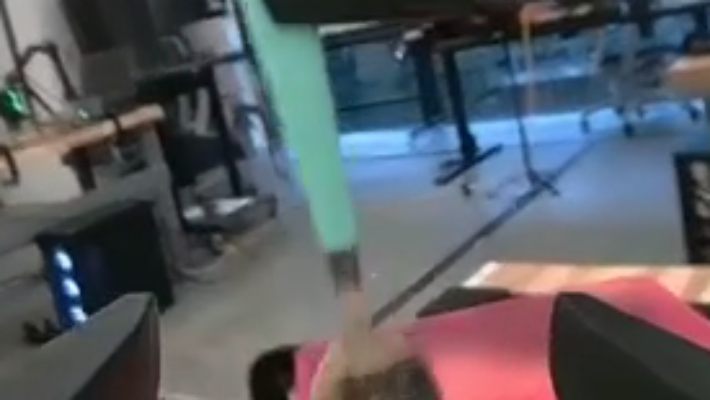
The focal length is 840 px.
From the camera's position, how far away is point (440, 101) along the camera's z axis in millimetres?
4866

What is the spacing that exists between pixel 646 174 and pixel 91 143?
2485 millimetres

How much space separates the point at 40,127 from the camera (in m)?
3.601

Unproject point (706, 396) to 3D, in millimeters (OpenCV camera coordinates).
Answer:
(31, 18, 79)

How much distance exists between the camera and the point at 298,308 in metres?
3.234

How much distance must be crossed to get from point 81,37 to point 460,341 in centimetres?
401.7

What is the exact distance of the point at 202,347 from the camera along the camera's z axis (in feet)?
9.980

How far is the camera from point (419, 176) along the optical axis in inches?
186.22

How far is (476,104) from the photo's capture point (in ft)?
15.518

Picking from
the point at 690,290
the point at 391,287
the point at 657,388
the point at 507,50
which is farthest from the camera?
the point at 507,50

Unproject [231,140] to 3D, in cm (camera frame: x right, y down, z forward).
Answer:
(-72.4, -34.5, 480.1)

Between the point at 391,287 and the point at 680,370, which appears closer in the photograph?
the point at 680,370

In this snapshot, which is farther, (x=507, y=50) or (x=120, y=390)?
(x=507, y=50)

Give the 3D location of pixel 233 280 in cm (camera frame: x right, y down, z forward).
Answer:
(-55.1, 35.8, 373.7)

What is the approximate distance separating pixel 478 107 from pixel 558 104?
424 mm

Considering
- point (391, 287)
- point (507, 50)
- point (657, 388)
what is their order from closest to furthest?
point (657, 388) → point (391, 287) → point (507, 50)

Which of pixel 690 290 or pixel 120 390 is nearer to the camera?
pixel 120 390

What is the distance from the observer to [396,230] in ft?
12.807

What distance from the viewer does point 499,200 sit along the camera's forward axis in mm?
3957

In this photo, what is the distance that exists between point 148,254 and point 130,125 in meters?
0.581

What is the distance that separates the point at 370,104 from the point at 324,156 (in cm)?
503.2

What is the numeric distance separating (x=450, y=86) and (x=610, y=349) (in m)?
4.679

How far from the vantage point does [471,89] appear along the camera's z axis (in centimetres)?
472.1
